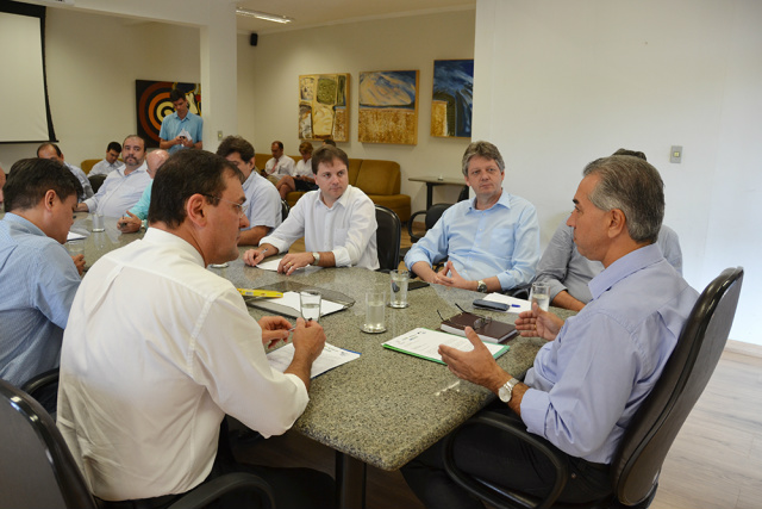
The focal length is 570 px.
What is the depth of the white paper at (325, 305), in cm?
203.1
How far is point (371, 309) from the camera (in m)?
1.785
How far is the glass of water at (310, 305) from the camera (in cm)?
180.8
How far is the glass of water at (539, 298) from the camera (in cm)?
194.0
